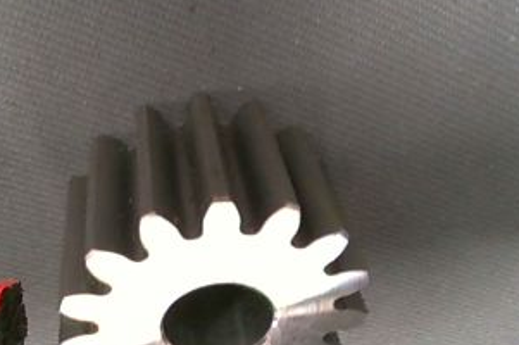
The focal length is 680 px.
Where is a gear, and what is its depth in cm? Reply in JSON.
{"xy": [209, 271], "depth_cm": 8.5}
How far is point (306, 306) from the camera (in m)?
0.091
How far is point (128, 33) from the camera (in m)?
0.092
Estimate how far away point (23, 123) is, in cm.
9.7
